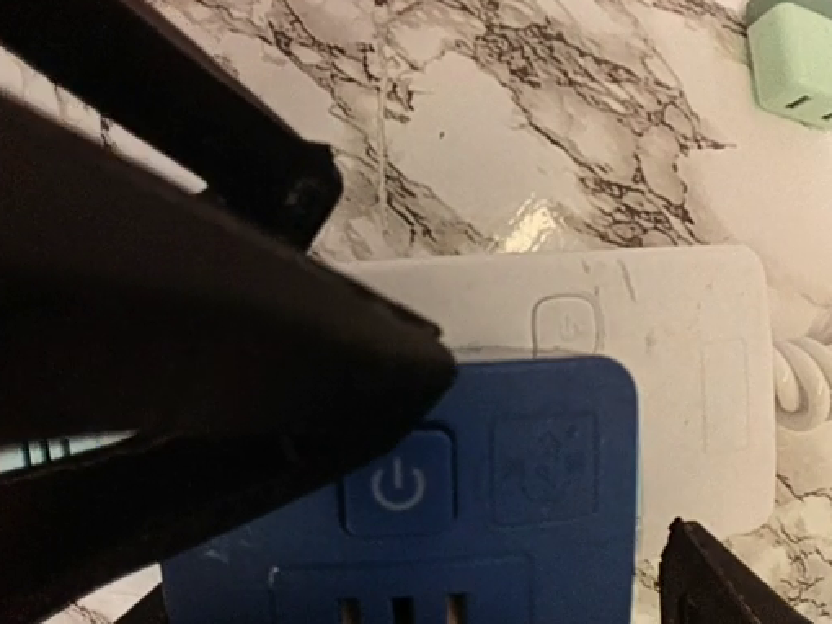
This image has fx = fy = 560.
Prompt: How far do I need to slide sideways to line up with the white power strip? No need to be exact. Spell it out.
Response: Right: six centimetres

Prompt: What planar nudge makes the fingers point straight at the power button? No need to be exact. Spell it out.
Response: Left: one centimetre, up: four centimetres

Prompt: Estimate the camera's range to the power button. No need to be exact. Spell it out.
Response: Six centimetres

